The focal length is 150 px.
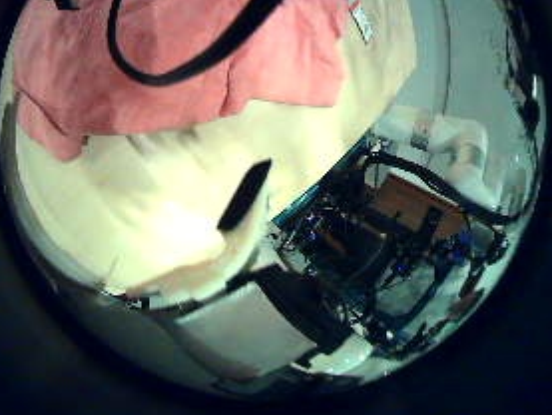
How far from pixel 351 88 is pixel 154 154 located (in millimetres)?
263

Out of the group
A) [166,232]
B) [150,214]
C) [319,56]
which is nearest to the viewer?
[319,56]

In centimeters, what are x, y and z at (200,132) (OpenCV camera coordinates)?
(-6.6, -5.7, 10.9)

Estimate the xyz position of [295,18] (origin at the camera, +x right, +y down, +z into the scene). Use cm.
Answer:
(2.1, -15.5, 5.8)

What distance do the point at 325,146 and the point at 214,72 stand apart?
0.186m

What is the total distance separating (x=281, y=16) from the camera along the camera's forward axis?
54 millimetres

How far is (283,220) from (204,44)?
1.160 feet

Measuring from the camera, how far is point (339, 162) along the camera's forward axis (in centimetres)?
35.2

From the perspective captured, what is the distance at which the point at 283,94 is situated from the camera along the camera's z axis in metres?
0.114

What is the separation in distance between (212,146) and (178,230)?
0.386 ft

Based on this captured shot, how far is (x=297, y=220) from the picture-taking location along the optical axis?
1.366 feet

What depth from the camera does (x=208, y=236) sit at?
0.208 m

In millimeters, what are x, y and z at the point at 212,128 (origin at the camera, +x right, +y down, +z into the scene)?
(-56, -62, 111)

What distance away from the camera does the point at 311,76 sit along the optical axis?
109mm

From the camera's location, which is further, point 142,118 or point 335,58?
point 335,58

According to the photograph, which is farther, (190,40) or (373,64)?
(373,64)

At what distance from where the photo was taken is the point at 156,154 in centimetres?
10.4

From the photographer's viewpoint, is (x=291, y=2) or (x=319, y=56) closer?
(x=291, y=2)

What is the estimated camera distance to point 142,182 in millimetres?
115

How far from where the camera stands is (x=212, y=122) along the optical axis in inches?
4.23

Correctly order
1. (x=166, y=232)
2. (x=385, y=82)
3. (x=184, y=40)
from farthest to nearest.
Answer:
(x=385, y=82) > (x=166, y=232) > (x=184, y=40)

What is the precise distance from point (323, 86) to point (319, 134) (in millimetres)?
70

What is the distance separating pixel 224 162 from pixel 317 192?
0.278 meters
